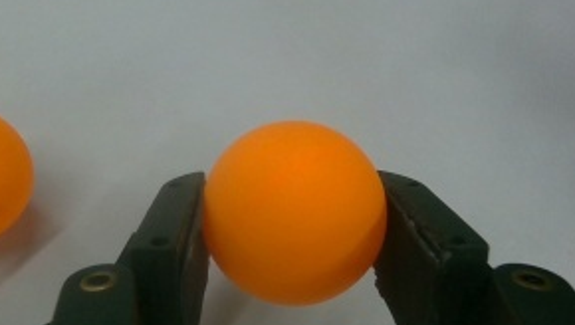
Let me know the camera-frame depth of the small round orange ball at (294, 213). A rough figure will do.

69 mm

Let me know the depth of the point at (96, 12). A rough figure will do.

191 mm

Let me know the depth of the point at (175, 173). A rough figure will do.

153 mm

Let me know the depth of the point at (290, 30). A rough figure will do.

220 mm

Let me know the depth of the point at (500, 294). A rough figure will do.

65 mm

